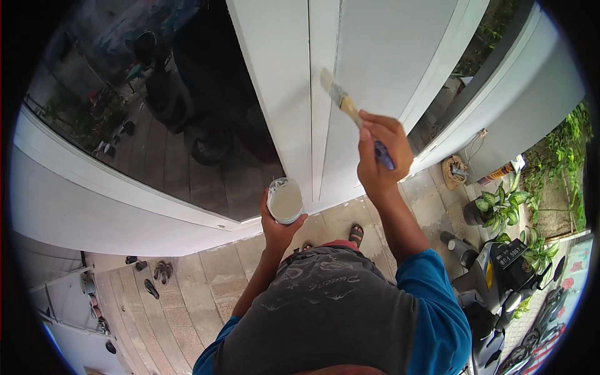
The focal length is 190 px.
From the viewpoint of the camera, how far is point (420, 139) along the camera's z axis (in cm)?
172.5

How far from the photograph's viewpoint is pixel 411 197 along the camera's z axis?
1.600 m

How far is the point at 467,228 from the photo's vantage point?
144.9cm

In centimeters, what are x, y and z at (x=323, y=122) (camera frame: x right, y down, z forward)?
(4.3, -14.5, 42.3)

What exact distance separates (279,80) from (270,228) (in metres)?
0.322

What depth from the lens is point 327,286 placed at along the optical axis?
27.5 cm

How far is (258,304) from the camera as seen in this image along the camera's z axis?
0.269 meters

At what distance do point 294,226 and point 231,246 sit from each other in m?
1.334

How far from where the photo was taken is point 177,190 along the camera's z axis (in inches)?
66.84

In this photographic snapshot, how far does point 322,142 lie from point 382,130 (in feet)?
1.030

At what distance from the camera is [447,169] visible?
1558mm

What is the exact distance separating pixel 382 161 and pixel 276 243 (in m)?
0.320

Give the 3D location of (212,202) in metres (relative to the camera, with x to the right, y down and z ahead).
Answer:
(-0.870, 0.157, 1.662)

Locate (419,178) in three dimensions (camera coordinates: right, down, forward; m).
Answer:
(1.136, -0.078, 1.668)

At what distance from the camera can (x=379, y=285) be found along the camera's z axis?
0.257 meters

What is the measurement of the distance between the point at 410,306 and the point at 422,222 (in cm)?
162.9

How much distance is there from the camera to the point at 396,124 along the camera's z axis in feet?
0.703
